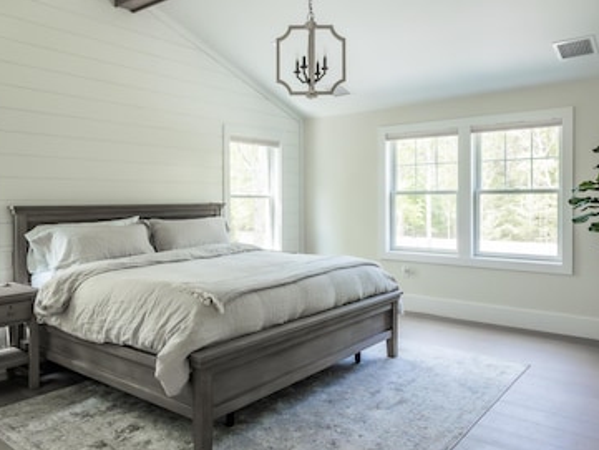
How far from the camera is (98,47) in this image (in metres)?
4.48

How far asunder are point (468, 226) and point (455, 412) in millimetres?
2592

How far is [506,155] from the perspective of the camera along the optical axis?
5.17 meters

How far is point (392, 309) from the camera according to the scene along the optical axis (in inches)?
163

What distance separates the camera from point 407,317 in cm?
547

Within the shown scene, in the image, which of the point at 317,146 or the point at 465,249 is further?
the point at 317,146

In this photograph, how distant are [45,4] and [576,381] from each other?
489 cm

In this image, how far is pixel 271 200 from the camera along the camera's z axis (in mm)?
6386

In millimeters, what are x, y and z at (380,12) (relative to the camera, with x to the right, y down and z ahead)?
(677, -1769, 4300)

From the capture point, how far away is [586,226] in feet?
15.4

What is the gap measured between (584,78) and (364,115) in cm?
232

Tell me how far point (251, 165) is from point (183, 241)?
1.80 m

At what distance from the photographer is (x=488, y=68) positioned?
187 inches

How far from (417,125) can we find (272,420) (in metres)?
3.74

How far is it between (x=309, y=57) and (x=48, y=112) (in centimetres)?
233

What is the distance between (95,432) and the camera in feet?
9.59

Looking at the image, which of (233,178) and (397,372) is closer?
(397,372)

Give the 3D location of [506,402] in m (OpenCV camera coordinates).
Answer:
(1.31, 1.11, 3.34)

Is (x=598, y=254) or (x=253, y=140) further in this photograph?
(x=253, y=140)

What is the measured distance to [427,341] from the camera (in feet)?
15.2

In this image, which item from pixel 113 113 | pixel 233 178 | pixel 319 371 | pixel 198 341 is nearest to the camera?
pixel 198 341

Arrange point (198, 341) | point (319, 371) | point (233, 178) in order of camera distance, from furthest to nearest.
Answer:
point (233, 178) → point (319, 371) → point (198, 341)

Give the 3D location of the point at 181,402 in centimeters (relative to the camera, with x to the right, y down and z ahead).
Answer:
(-61, 92, 275)
